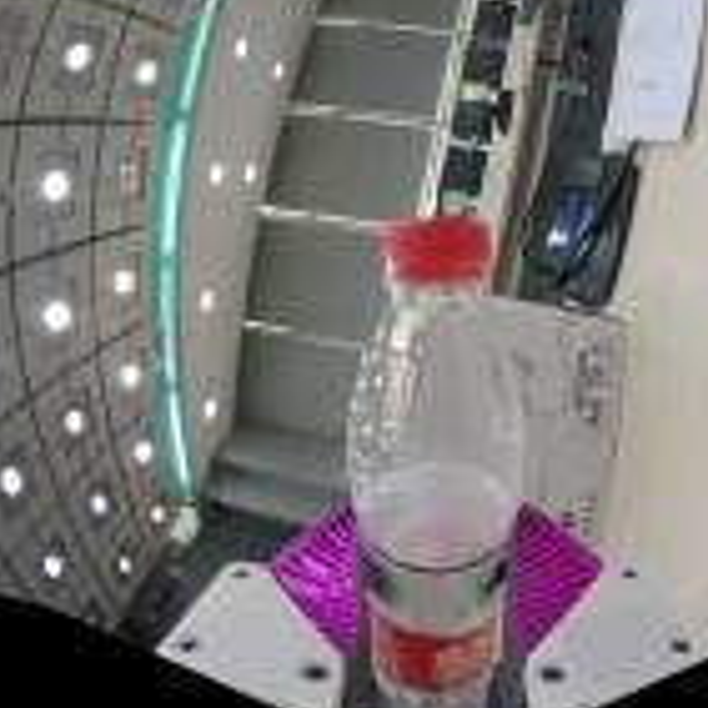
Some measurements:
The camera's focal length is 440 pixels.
the spot at pixel (173, 233) further from lens than the spot at pixel (504, 107)
Answer in JSON.
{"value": true}
What's the camera's distance to the spot at pixel (238, 509)? Answer in m. Answer in JSON.
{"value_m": 4.52}
How far off is the spot at pixel (183, 409) from whoever took this picture? Answer in m. Answer in JSON.
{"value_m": 4.05}
Length of the straight line joining the spot at pixel (238, 509) and the spot at pixel (183, 494)? Answer in m. Answer in JSON.
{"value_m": 0.64}
From where this photo was taken, how far away is the spot at pixel (313, 233)? Answer in m. Answer in JSON.
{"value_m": 4.95}
